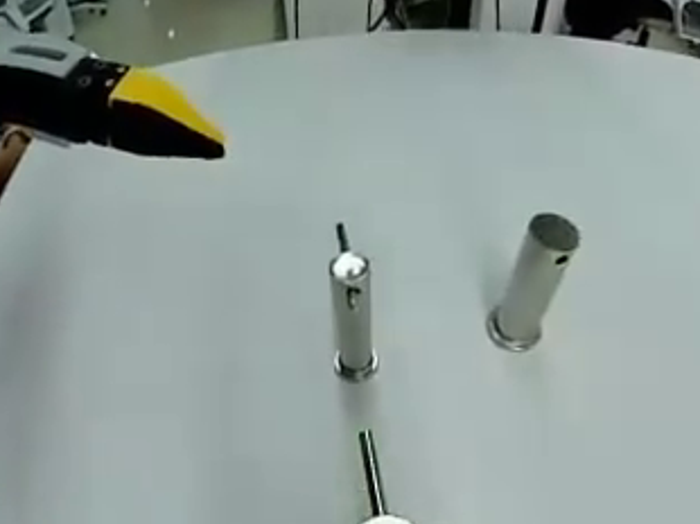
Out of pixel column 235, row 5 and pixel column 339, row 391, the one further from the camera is pixel column 235, row 5.
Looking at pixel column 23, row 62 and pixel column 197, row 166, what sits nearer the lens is pixel column 23, row 62.
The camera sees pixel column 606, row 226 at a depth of 10in.
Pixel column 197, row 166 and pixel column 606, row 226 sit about 10in from each other.
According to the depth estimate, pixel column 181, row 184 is 11in from the camera.
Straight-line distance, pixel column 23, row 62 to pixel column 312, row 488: 8in.
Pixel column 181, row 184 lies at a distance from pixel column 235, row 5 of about 115in.
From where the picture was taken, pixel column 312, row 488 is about 6in away.
